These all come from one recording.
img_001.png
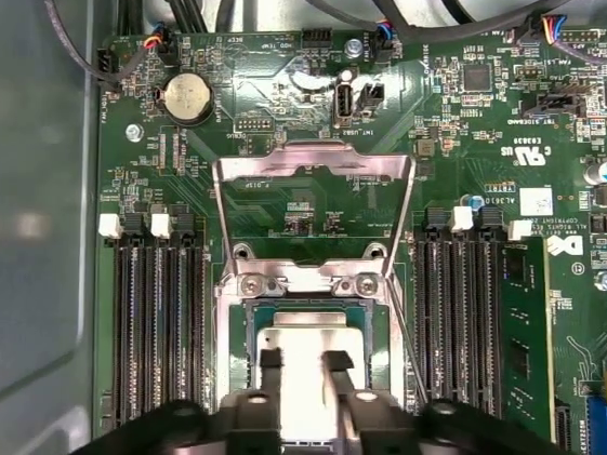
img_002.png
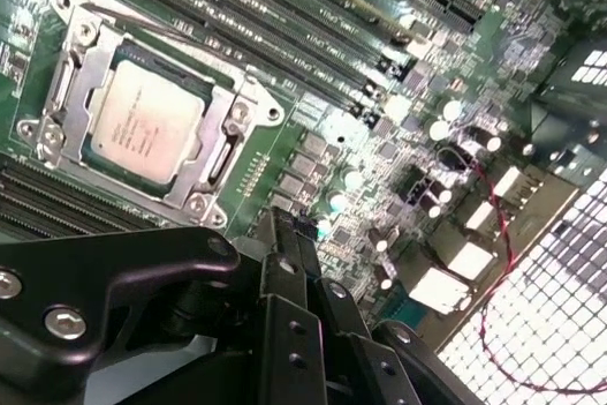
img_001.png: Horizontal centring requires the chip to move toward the left.
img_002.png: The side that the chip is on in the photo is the left.
